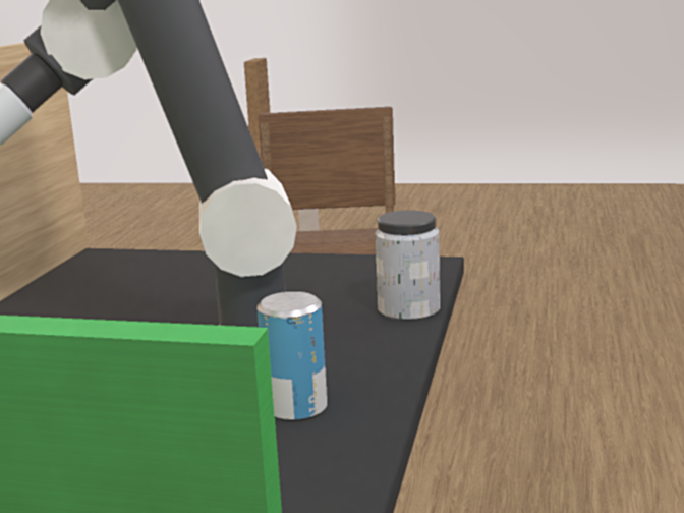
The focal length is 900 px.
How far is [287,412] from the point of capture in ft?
3.031

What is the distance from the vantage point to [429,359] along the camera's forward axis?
3.493 feet

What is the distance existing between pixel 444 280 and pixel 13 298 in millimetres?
647

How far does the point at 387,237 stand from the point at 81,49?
1.443 feet

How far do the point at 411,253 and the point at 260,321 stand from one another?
0.989 feet

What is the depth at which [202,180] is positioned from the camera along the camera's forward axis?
38.17 inches

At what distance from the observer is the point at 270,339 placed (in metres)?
0.905

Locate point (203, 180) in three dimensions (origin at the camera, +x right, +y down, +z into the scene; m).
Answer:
(-0.151, -0.082, 0.969)

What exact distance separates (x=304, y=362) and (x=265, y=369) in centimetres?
51.5

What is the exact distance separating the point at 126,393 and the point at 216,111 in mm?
579

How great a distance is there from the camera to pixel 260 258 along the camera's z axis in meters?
0.975

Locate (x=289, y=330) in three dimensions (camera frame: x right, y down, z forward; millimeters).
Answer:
(-52, 74, 896)

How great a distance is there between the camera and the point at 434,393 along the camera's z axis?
2793 mm

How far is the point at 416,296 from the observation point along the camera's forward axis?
116.8cm

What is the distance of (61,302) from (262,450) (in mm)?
990

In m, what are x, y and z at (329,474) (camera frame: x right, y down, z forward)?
(-0.012, 0.201, 0.829)

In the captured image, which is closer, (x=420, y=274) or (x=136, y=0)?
(x=136, y=0)

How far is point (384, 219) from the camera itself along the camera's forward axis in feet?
3.849

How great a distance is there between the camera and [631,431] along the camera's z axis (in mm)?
2525
